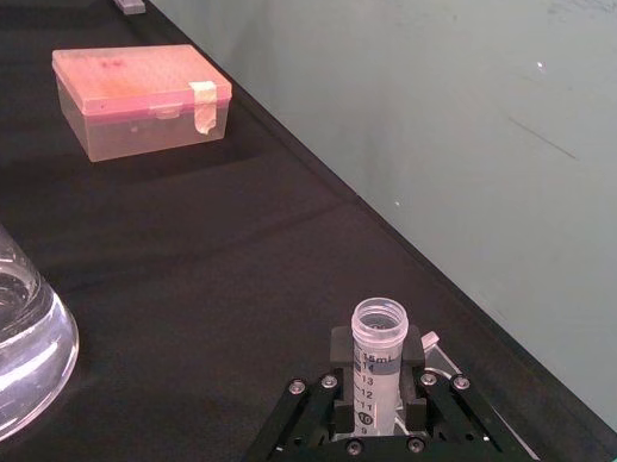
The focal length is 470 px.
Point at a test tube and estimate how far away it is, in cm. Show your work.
Location: (378, 322)
Edges: (354, 366), (399, 366)
Apparent size = 399 − 354 = 45 px
Actual size ≈ 1.4 cm
Distance = focal length × actual size / apparent size = 470 × 1.4 / 45 = 14.6 cm
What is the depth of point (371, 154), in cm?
90.5
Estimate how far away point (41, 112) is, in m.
0.39
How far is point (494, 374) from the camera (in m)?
0.30
